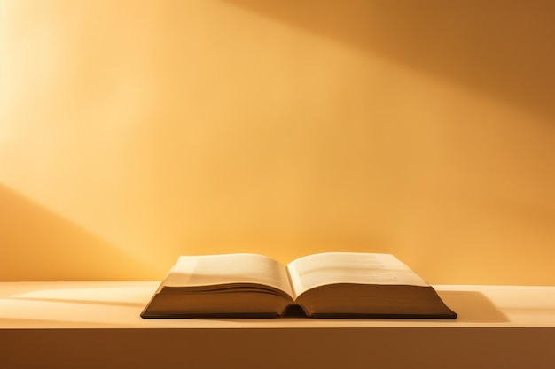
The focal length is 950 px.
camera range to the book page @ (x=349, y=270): 106.7 cm
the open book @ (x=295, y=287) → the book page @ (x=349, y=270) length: 6.5 cm
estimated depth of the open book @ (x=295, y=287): 105.1 cm
